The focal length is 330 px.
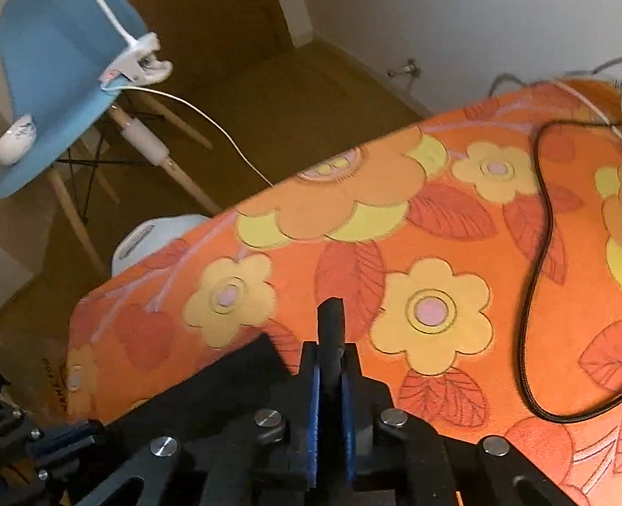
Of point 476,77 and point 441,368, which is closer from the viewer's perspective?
point 441,368

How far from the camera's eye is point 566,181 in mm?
171

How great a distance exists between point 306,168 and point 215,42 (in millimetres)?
726

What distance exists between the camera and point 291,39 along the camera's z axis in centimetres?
115.2

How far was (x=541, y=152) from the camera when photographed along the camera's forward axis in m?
0.192

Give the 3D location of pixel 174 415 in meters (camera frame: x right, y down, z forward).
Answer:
(-0.076, 0.087, 0.155)

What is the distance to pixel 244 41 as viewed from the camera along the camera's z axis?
107.9cm

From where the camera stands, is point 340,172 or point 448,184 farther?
point 340,172

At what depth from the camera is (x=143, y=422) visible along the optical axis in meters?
0.157

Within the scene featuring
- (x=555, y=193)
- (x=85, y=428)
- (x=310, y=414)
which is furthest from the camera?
(x=555, y=193)

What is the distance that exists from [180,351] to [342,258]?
0.111 meters

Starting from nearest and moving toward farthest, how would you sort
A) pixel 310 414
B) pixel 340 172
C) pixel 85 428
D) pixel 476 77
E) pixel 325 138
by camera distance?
pixel 310 414
pixel 85 428
pixel 340 172
pixel 476 77
pixel 325 138

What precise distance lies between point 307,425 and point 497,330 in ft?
0.355

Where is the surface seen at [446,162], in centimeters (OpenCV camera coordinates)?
(9.2, -6.4, 21.0)

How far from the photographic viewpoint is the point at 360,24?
31.18 inches

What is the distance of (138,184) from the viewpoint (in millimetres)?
960

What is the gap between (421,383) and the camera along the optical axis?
0.441ft

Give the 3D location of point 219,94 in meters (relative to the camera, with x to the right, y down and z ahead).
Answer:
(-0.359, -0.617, 1.157)

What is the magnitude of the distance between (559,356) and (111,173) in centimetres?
130.8

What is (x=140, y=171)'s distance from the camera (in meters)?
0.998

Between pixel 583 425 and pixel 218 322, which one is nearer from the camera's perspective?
pixel 583 425

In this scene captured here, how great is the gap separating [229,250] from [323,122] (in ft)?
2.475

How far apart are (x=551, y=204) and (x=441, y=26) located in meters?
0.536
